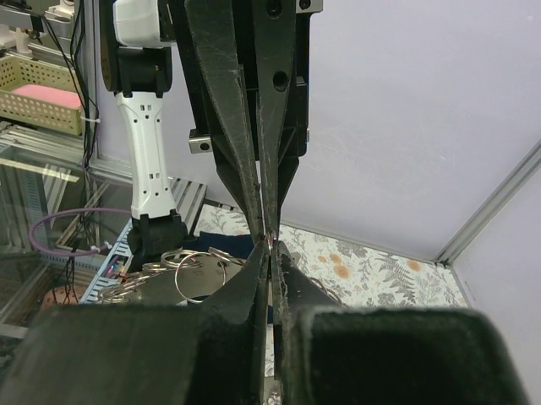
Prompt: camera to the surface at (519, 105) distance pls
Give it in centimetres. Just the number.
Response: 70.9

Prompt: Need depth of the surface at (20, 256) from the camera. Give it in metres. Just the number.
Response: 0.580

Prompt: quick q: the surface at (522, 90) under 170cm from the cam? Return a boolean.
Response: true

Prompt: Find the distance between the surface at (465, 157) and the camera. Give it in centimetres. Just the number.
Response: 79.0

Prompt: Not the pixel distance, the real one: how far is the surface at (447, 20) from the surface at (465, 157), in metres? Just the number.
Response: 0.317

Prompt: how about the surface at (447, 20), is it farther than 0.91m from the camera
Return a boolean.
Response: false

